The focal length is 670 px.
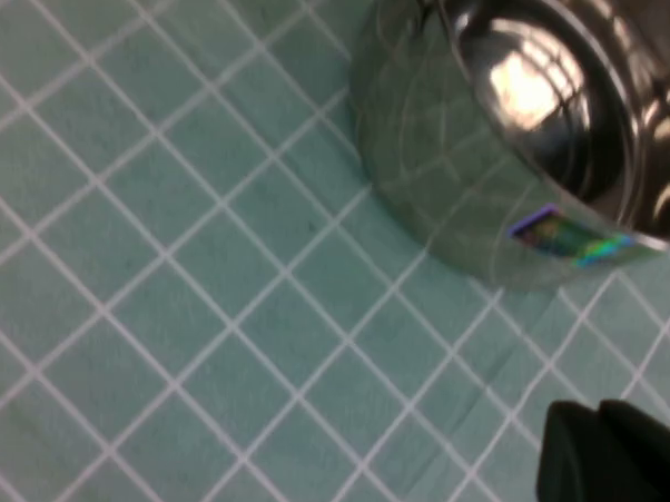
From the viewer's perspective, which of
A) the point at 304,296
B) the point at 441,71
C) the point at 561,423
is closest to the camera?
the point at 561,423

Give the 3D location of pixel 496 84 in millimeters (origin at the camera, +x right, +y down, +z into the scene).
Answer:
(103, -106, 437)

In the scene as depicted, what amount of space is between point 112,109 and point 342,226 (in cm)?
13.5

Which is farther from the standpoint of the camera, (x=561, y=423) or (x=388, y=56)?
(x=388, y=56)

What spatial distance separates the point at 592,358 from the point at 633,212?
3.72 inches

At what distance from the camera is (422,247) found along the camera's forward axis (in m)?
0.388

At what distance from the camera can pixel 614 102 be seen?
454 mm

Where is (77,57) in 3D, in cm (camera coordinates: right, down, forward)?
(-13.2, -9.9, 35.1)

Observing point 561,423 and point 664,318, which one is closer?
point 561,423

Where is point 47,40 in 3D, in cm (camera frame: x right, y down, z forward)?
(-14.6, -10.7, 34.8)

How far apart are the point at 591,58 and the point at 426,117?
204 millimetres

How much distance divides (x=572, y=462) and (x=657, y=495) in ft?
0.046

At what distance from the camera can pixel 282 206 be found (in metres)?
0.367

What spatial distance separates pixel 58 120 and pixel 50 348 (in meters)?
0.114

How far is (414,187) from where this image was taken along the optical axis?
0.348 meters

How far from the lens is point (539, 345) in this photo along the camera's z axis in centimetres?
39.7

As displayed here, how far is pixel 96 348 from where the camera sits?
0.320 m

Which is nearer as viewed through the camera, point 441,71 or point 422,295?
point 441,71

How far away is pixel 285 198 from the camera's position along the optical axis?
1.211ft

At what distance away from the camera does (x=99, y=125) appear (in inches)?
13.64

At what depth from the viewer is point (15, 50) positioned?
34.1 centimetres

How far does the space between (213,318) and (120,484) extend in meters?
0.088

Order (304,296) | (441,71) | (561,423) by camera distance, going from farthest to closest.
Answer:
(304,296) → (441,71) → (561,423)
